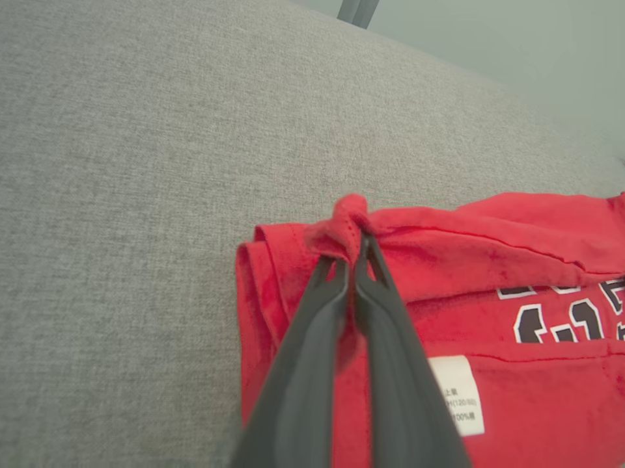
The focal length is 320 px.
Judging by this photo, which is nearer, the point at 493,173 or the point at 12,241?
the point at 12,241

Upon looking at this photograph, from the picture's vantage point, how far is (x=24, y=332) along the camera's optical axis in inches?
4.22

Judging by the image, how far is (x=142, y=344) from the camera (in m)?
0.12

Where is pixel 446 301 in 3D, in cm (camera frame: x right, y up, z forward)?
(7.0, -3.6, 16.2)

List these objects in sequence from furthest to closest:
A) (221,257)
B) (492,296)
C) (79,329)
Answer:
(492,296), (221,257), (79,329)

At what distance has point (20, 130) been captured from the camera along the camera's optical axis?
0.14 m

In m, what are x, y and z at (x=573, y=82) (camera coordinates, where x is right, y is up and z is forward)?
(0.684, 0.401, 0.757)

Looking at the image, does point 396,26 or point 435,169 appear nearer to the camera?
point 435,169

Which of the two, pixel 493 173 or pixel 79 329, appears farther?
pixel 493 173

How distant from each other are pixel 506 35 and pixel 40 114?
826mm

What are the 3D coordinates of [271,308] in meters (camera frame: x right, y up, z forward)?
(-0.015, -0.029, 0.126)

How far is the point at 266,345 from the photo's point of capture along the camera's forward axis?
124 mm

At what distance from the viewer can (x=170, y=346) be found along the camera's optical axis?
118mm

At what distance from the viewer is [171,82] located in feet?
0.58

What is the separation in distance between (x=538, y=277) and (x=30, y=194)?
9.75 inches

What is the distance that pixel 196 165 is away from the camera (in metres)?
0.16

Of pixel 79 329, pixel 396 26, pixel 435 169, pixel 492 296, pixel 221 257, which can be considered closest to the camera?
pixel 79 329

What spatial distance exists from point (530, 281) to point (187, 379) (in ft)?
0.59

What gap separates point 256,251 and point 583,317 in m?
0.20

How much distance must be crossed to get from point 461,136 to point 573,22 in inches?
27.13

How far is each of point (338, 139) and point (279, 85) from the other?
0.05 m

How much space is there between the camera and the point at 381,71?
0.27 m

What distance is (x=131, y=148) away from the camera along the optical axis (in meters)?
0.15
